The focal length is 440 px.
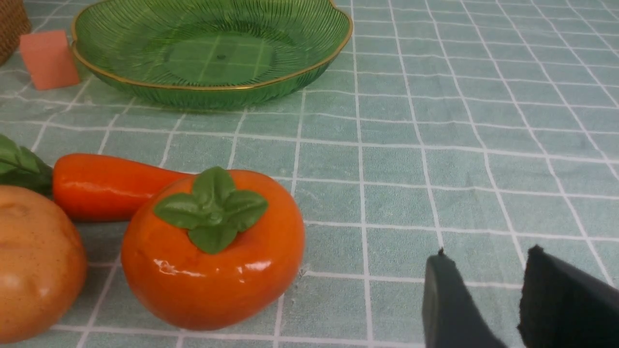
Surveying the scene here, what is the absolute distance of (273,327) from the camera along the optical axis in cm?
23.2

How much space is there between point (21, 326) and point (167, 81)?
25.4 centimetres

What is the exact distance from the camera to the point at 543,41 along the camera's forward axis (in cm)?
49.4

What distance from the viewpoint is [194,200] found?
21.0 cm

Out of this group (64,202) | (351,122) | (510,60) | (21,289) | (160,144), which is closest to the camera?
(21,289)

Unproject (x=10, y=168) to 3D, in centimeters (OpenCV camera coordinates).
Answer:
(-18.1, -0.8, 25.8)

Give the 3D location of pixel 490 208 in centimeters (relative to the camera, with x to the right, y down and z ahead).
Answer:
(11.7, 1.8, 30.2)

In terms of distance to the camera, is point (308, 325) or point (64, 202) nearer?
point (308, 325)

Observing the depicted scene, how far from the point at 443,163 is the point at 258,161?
0.140m

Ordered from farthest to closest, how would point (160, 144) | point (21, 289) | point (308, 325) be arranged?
point (160, 144), point (308, 325), point (21, 289)

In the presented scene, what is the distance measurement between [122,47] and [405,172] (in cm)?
30.0

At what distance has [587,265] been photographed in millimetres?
270

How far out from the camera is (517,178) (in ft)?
1.066

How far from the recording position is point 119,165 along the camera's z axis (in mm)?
269

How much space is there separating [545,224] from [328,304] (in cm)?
15.9

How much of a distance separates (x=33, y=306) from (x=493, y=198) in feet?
0.905

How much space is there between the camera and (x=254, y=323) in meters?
0.233

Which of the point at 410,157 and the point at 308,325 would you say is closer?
the point at 308,325

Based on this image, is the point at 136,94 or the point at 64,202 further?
the point at 136,94

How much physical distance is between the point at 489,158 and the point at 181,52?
0.303m

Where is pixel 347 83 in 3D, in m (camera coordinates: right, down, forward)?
(0.027, -0.092, 0.410)

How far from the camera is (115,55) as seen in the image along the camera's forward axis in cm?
41.3

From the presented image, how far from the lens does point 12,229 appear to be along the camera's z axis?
0.656 ft
